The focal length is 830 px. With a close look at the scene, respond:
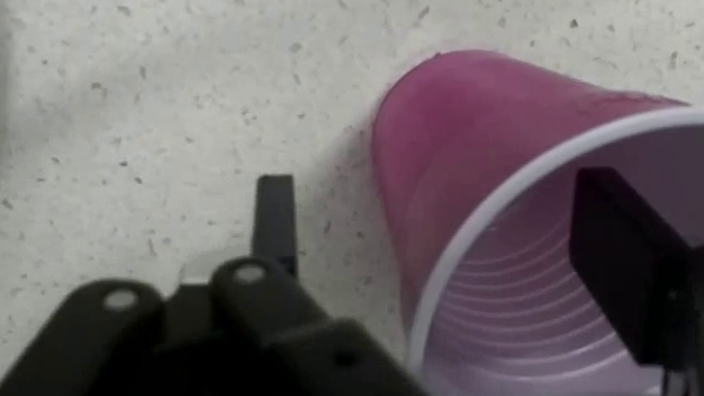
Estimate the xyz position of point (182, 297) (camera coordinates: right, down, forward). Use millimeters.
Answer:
(-26, 15, 127)

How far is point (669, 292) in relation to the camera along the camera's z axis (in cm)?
13.7

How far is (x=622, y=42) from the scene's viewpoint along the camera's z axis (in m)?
0.252

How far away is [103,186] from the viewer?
0.240 metres

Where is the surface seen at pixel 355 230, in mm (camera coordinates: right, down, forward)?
(1, 10, 260)

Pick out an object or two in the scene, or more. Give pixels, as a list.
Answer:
- magenta-purple cup [472,128]

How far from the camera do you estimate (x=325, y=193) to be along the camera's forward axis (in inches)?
9.96

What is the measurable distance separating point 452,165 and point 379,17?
0.087 meters

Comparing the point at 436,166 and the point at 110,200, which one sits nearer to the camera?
the point at 436,166

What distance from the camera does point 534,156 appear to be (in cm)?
13.8

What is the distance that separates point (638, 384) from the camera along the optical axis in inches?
7.51

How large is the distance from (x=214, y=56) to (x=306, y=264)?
0.072 metres

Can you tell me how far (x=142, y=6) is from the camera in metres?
0.223

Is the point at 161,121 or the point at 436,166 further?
the point at 161,121

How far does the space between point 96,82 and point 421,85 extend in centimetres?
9.1

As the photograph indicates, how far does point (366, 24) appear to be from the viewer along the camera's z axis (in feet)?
0.774

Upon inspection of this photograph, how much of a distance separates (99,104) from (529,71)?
4.67 inches

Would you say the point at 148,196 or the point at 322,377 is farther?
the point at 148,196
